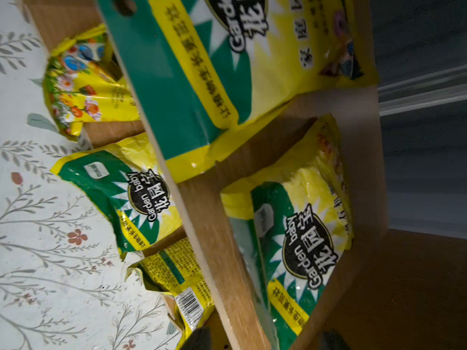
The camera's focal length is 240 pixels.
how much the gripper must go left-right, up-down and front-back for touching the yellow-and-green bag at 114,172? 134 mm to the left, then 20 mm up, then 132 mm forward
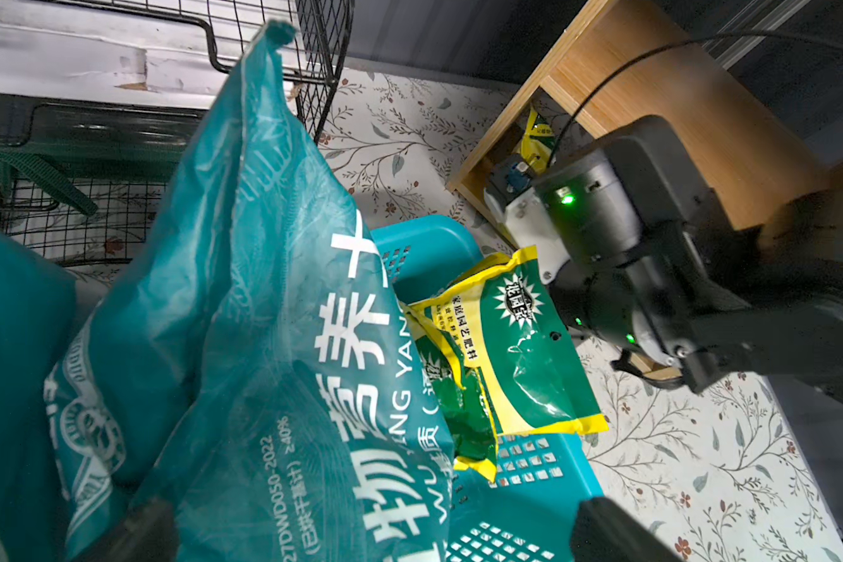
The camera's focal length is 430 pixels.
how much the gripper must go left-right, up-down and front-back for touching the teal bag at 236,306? 39 mm to the left, then 25 mm up, then 45 mm forward
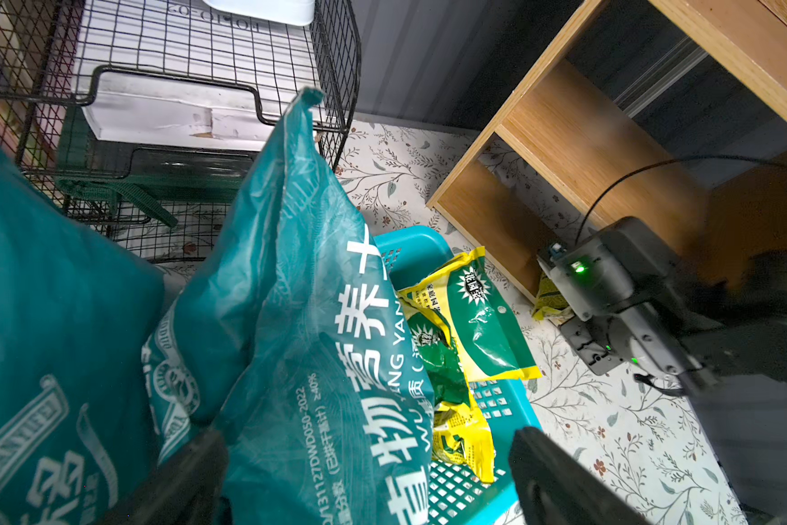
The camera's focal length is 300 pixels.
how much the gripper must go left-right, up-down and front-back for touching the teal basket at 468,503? 93 mm to the right, then 207 mm down, then 91 mm forward
